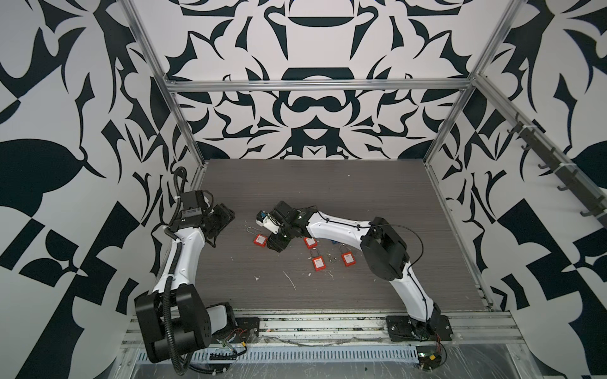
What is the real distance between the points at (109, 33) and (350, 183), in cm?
103.8
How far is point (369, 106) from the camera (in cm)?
107.0
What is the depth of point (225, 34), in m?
0.831
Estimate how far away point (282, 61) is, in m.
0.906
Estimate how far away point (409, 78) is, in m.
0.965
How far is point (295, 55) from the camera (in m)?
0.896
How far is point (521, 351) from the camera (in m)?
0.722
